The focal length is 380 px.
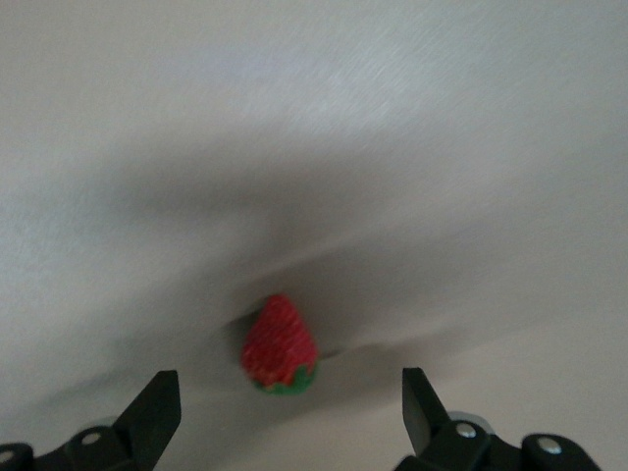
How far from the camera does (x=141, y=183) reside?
14.3 cm

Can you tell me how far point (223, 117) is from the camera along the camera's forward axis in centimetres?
13.8

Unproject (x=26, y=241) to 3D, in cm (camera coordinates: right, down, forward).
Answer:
(-11.3, 0.2, 14.6)

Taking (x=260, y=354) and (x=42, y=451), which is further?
(x=42, y=451)

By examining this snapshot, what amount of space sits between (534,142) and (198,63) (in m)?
0.128

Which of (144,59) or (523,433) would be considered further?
(523,433)

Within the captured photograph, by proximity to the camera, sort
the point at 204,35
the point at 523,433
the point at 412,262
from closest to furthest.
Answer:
the point at 204,35
the point at 412,262
the point at 523,433

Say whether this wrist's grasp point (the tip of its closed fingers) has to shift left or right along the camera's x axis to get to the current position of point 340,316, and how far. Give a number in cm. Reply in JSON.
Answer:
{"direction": "right", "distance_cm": 2.1}

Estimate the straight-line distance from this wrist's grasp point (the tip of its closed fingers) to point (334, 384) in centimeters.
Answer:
2.0

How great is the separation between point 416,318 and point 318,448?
0.259 ft

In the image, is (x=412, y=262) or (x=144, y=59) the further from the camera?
(x=412, y=262)

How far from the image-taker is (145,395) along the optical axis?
0.128m

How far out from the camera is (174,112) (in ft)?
0.448

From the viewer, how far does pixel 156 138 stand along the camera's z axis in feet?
0.455

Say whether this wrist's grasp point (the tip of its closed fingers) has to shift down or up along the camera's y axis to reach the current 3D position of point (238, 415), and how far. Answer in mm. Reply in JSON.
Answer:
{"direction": "down", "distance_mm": 22}

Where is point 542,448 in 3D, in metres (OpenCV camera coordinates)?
(0.056, 0.053, 0.094)

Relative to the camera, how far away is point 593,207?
0.497ft

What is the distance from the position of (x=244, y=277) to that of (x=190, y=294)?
0.077ft

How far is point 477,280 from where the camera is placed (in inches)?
6.23

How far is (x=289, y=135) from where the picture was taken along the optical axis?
0.461 feet

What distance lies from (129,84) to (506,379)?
19.7 centimetres

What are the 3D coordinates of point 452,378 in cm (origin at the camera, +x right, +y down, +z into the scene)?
(6.1, 6.4, 17.0)

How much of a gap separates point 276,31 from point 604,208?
0.145 m

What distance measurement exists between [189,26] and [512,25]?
4.46 inches

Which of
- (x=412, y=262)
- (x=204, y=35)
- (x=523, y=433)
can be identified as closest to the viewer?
(x=204, y=35)

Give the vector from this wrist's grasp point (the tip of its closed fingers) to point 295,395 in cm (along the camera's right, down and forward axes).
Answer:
(0.1, 1.2, 0.7)

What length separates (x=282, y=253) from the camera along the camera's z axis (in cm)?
15.3
